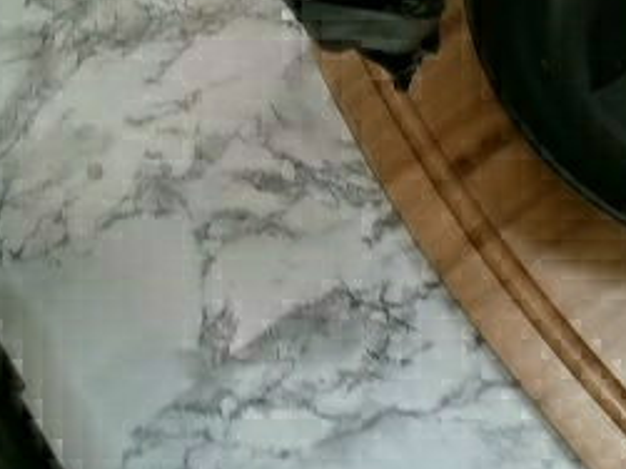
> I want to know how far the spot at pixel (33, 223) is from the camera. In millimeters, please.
308 millimeters
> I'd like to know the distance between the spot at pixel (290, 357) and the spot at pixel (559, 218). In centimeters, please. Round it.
11 centimeters
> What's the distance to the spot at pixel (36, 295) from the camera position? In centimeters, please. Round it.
30 centimeters
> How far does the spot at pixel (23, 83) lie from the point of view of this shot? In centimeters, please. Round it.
32 centimeters
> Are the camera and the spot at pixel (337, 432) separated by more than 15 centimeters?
yes
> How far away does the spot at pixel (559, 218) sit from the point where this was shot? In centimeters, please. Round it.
26 centimeters
